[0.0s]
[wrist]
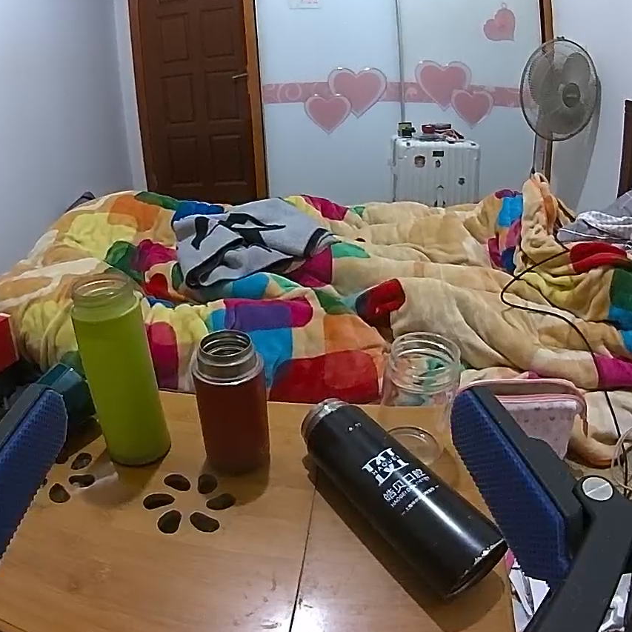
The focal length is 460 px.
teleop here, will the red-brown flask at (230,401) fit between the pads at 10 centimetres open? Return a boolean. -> True
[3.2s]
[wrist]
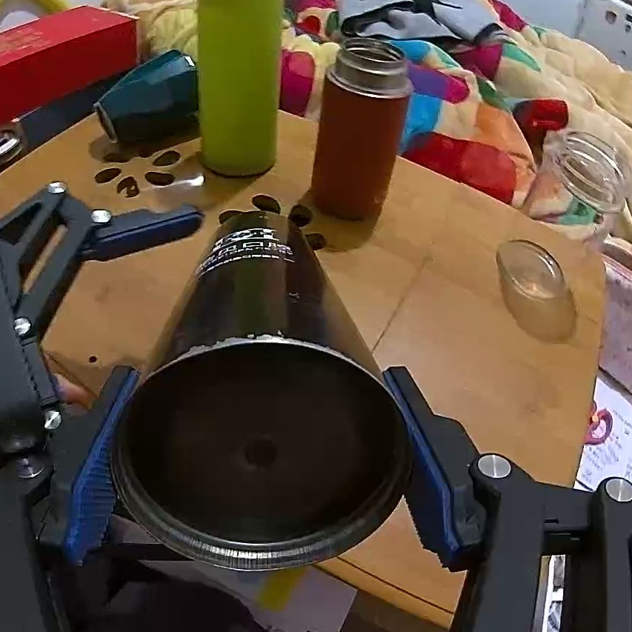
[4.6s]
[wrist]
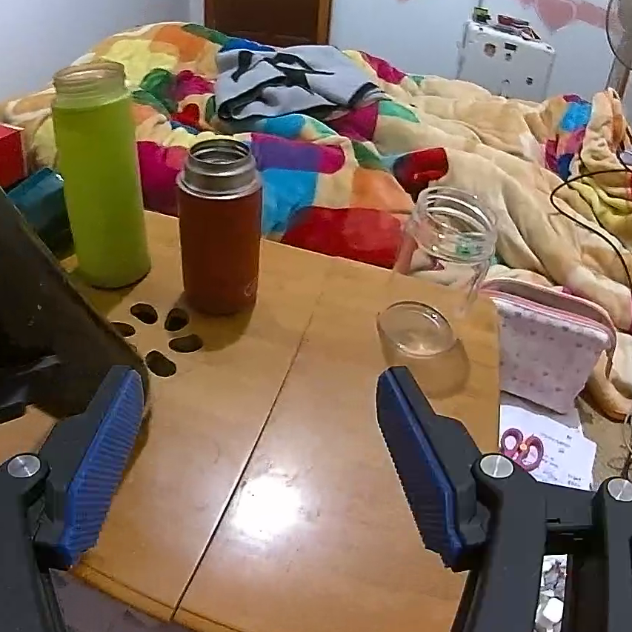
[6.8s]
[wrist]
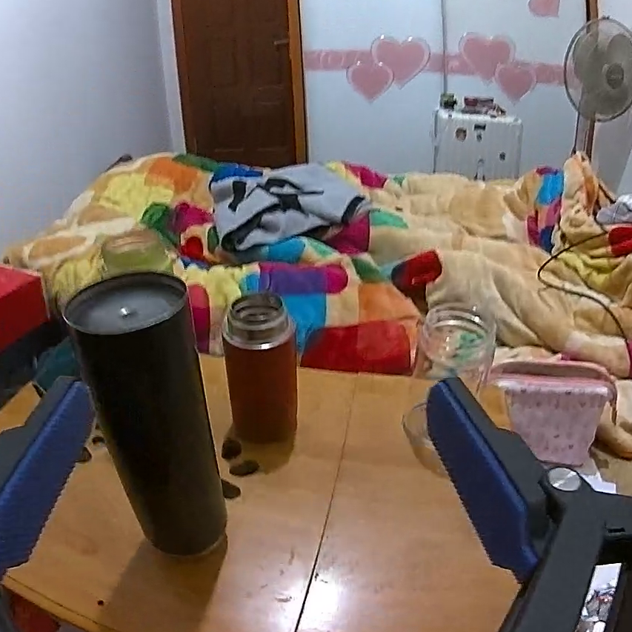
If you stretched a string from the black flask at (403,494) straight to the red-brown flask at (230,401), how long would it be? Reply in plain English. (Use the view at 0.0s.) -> approx 15.4 centimetres
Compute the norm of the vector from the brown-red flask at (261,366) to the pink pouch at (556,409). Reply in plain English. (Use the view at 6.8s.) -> Somewhere around 41.3 centimetres.
